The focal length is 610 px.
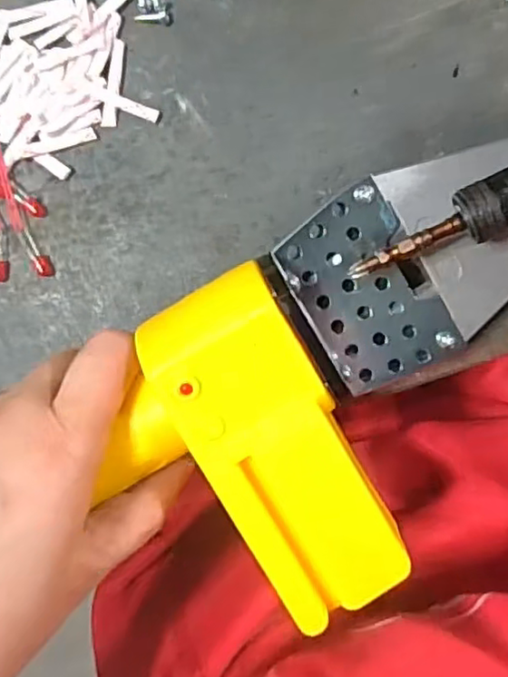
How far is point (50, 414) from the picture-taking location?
7.82 inches

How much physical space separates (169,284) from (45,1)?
126mm

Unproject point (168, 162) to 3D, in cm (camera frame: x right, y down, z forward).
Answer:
(-3.5, -7.3, 24.9)

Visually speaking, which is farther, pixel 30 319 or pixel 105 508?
pixel 30 319

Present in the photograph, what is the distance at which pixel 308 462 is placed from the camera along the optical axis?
207mm

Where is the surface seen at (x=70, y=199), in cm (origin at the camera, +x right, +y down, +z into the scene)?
(-7.3, -5.8, 25.2)

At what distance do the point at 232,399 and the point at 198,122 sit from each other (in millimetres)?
117

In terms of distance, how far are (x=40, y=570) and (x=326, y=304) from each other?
114mm

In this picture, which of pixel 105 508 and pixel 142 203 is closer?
pixel 105 508

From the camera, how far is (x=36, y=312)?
0.849ft

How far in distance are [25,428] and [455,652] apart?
15.4 centimetres

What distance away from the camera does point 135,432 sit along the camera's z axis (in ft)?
0.695

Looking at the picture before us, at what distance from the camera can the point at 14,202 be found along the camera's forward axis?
0.252 meters

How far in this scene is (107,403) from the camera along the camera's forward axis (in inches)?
7.97

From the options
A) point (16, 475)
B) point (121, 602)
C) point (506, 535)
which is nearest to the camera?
point (16, 475)

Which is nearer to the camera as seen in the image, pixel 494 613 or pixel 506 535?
pixel 494 613

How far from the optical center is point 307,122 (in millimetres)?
241

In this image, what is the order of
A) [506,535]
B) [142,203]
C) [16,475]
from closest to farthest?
[16,475], [142,203], [506,535]

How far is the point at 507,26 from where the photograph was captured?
22.8cm

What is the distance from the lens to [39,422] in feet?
0.643

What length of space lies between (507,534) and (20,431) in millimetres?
231

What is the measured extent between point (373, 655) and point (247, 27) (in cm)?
23.9

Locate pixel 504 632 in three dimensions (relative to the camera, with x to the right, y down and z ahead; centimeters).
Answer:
(8.4, 9.5, 21.4)
